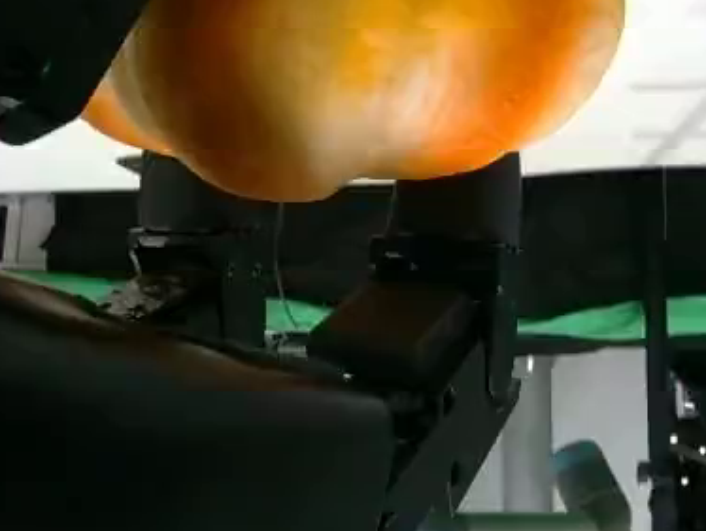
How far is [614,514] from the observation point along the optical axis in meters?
1.28

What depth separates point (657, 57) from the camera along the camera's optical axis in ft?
0.90

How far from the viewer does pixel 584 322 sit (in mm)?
786

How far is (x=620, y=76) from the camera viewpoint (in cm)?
29.9

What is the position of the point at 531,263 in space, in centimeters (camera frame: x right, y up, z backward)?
(18.4, 0.2, -75.7)

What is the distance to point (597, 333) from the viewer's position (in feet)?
2.67

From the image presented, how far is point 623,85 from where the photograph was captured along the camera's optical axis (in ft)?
1.02

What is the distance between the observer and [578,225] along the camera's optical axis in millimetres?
756

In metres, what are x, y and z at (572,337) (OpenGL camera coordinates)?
(0.256, -0.084, -0.855)

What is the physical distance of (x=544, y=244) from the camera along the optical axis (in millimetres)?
756

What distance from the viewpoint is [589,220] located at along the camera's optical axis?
0.76 metres
